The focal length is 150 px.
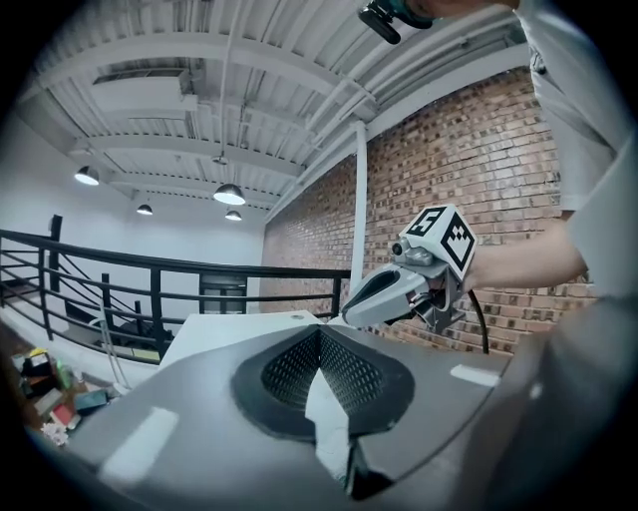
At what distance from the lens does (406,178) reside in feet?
3.385

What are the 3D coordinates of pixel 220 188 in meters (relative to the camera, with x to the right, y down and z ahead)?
(-1.503, -0.983, 1.957)

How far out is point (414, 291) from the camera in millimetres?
136

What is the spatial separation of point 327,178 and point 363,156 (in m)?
0.931

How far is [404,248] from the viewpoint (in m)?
0.183

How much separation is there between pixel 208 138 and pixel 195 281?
482.3cm

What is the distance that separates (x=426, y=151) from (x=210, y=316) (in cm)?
170.8

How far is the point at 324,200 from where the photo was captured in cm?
212.2

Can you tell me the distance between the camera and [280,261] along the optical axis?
364.5cm

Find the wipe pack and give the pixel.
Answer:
(328, 420)

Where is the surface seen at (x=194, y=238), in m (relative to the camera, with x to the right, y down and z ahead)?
(-4.287, -0.501, 4.314)

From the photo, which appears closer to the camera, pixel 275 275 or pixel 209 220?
pixel 275 275

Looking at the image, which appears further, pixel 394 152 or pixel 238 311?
pixel 238 311

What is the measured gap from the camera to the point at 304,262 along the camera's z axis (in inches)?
96.80

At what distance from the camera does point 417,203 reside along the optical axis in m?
0.953

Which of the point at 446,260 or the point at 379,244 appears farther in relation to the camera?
the point at 379,244

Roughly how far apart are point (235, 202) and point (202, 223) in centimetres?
343.1

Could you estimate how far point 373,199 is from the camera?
132.4cm
